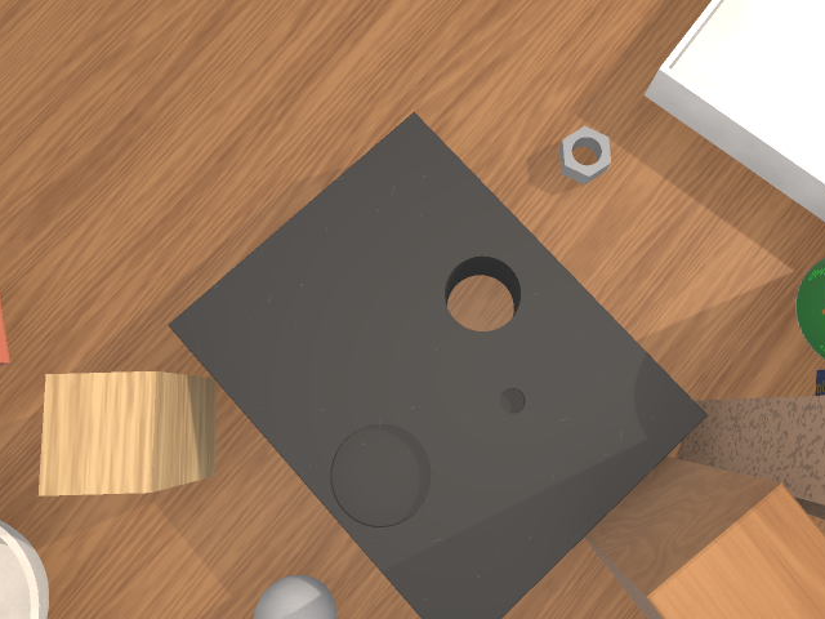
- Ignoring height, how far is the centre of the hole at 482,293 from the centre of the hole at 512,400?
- About 5.3 cm.
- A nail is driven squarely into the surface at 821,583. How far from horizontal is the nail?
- About 90°.
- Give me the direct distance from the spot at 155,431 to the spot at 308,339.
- About 7.7 cm.
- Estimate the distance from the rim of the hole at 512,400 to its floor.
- About 0.5 cm.
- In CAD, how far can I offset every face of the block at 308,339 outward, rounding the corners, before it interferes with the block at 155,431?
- About 1.0 cm.
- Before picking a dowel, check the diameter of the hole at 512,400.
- About 1.2 cm.
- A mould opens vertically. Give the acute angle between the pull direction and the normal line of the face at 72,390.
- About 0°.
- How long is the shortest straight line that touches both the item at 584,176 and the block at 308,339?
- About 4.8 cm.
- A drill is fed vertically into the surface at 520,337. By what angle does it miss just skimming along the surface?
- About 90°.
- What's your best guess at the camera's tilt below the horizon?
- About 80°.
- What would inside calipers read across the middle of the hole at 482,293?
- About 3.7 cm.
